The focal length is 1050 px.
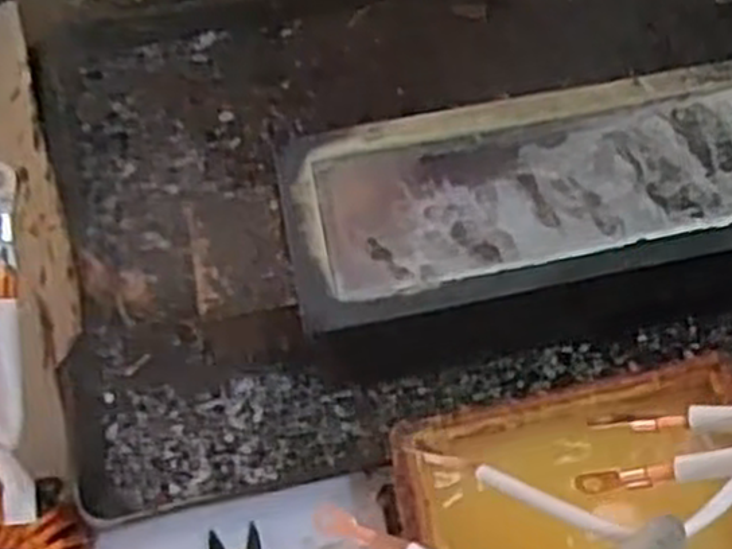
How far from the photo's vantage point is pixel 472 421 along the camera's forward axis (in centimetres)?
58.2

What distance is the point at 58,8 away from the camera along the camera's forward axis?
894mm

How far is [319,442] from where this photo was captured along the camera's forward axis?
646mm

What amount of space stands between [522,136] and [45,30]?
0.40 meters

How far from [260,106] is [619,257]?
32.0 centimetres

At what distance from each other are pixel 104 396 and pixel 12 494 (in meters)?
0.11

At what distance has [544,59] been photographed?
79.9cm

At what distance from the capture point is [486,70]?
0.80m

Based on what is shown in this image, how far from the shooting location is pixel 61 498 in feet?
2.06

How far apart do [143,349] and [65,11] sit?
0.32 meters

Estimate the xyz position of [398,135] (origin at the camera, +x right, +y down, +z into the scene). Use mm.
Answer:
(24, -83, 668)

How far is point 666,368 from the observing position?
22.52 inches

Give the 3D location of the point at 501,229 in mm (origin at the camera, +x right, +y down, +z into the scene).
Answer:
(81, -26, 621)

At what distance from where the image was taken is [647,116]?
655 mm

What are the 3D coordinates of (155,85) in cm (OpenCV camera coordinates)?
(-14.4, -13.3, 83.5)

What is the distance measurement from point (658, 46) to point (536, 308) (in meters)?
0.26

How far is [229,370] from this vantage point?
2.261ft
